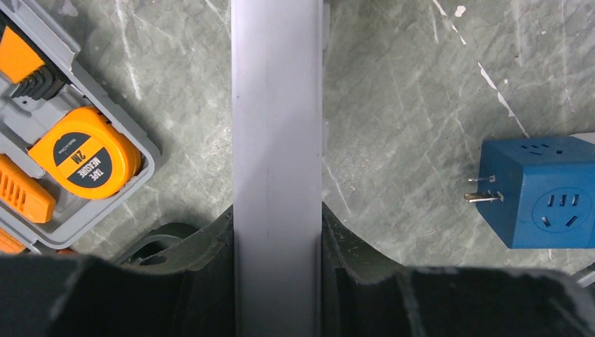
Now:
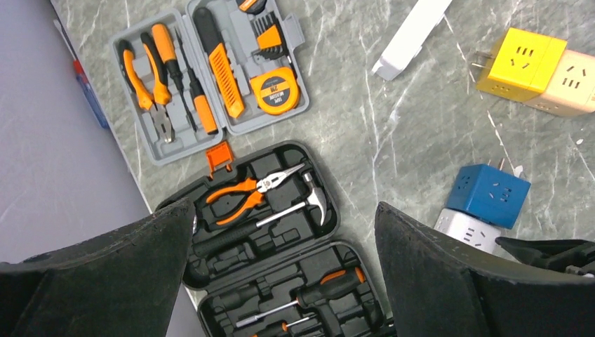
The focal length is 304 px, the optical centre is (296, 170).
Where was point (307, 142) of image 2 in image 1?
[191, 209]
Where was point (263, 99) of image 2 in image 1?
[70, 180]
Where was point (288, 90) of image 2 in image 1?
[104, 153]
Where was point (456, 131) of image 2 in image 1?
[431, 117]
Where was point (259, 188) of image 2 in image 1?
hidden
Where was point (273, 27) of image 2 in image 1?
[9, 31]
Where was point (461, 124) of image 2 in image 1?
[436, 102]
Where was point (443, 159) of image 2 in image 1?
[419, 168]
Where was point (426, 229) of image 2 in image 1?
on the gripper
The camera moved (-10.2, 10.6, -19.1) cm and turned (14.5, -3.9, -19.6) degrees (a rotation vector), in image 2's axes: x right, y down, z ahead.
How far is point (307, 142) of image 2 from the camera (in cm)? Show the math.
Match in image 1: (191, 209)
Lens distortion: small
Corrected for the turn = (191, 209) rotated by (-14.5, 3.9, 19.6) degrees = (188, 252)
Disparity in x = 188 - 307 = -119 px
Pixels from centre = 188 - 296 = -108 px
Depth = (focal length * move right - pixels from centre * move ahead) / disparity = (304 * (-10.2) - (-108) * (-19.1)) / (-119) = (-3100.8 - 2062.8) / (-119) = -5163.6 / (-119) = 43.4 cm
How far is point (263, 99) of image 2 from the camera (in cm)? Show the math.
Match in image 1: (70, 180)
Lens distortion: small
Corrected for the turn = (70, 180) rotated by (-14.5, 3.9, 19.6) degrees = (95, 184)
Disparity in x = 95 - 263 = -168 px
Pixels from centre = 95 - 296 = -201 px
Depth = (focal length * move right - pixels from centre * move ahead) / disparity = (304 * (-10.2) - (-201) * (-19.1)) / (-168) = (-3100.8 - 3839.1) / (-168) = -6939.9 / (-168) = 41.3 cm
